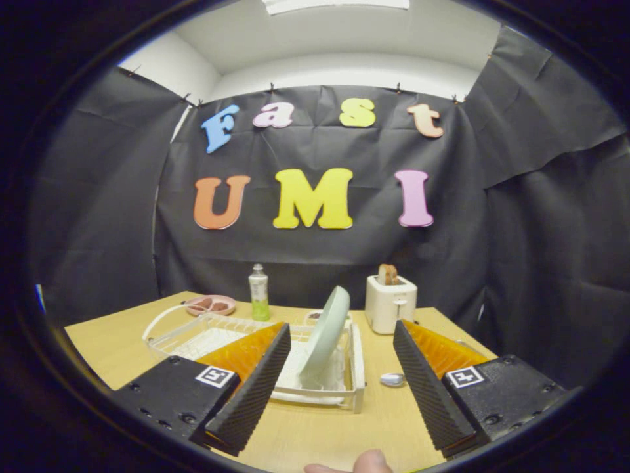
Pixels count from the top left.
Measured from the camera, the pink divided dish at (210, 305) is 27.4in away.
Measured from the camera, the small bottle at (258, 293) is 25.2in away.
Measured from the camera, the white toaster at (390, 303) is 20.4in away.
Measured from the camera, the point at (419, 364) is 2.9in away.
